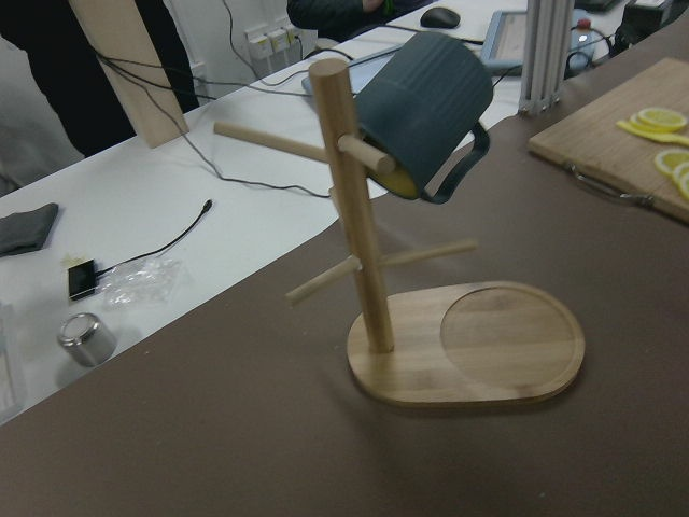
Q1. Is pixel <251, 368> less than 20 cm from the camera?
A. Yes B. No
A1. B. No

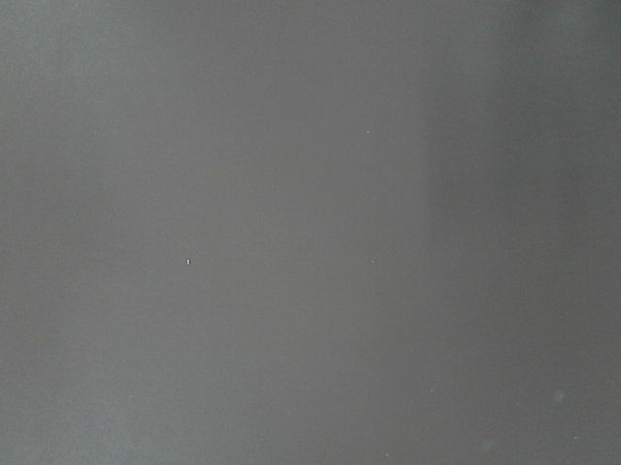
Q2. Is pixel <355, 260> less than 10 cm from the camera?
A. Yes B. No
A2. B. No

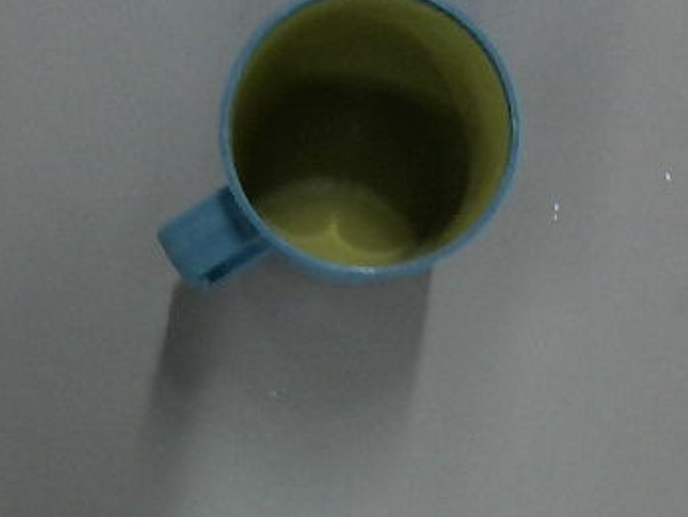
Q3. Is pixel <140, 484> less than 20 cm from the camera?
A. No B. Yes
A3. A. No

